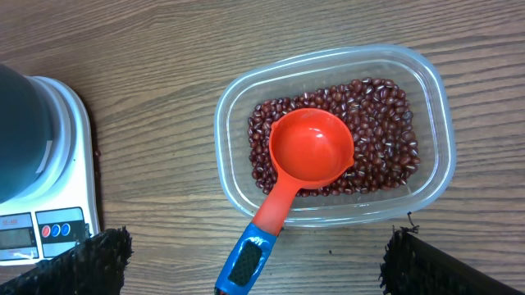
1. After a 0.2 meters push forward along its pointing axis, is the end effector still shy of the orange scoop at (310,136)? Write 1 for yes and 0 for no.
0
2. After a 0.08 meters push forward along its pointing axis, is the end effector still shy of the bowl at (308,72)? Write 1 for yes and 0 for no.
1
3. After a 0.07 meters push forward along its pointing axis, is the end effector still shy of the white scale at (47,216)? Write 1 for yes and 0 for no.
1
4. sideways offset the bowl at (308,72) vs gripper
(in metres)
0.035 meters right.
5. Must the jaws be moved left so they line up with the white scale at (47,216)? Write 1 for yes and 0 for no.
1
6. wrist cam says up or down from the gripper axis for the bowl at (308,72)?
Up.
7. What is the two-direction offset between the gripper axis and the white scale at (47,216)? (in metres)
0.245 meters left; 0.128 meters down.
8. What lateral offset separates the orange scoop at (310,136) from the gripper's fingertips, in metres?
0.040 meters right.
